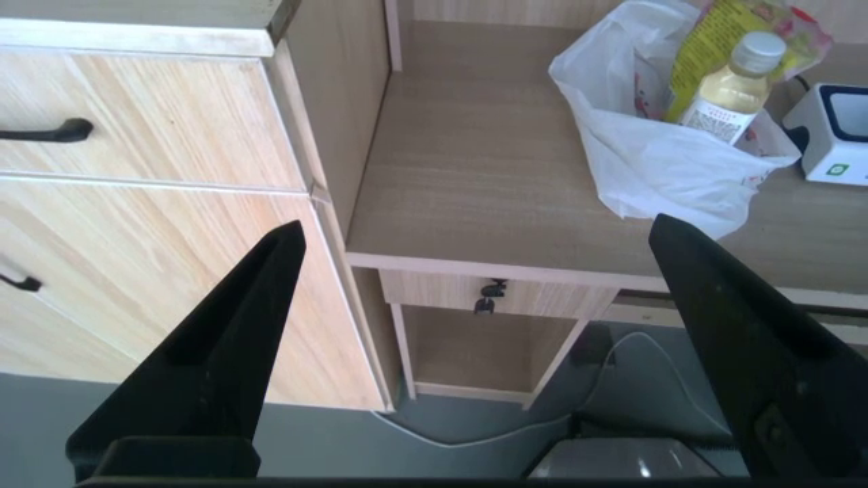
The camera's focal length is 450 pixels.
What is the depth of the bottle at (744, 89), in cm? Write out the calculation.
Real span ≈ 5.5 cm
Opposite edges: (715, 72), (765, 101)
Span in the image = √((765 - 715)² + (101 - 72)²) = 58 px
Depth = focal length · real span / span in the image = 450 · 5.5 / 58 = 42.7 cm
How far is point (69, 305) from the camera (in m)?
0.656
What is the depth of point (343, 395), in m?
0.928
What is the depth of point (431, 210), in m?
0.526
